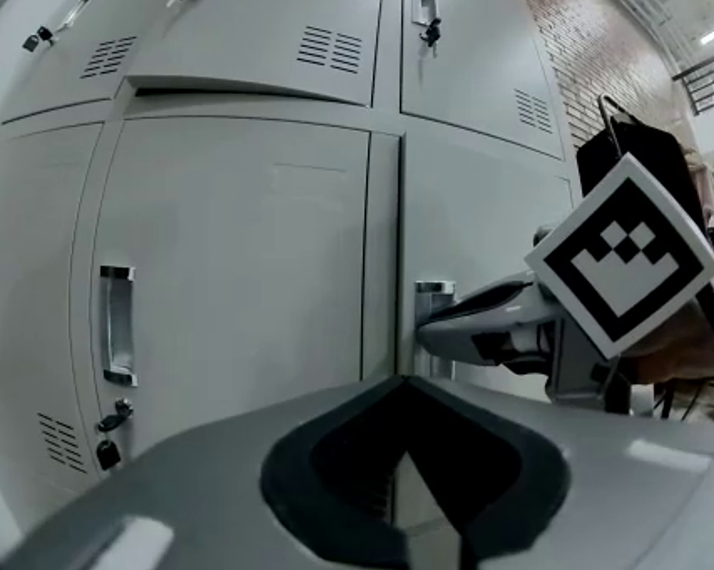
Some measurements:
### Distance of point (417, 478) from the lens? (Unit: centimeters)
Maybe 23 cm.

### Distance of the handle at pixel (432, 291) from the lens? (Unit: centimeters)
Maybe 23 cm.

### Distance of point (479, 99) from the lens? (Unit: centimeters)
Maybe 24 cm.

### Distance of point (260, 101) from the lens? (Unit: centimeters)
Maybe 21 cm.

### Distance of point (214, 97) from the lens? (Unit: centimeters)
Maybe 20 cm.

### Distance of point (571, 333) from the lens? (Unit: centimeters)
Maybe 11 cm.

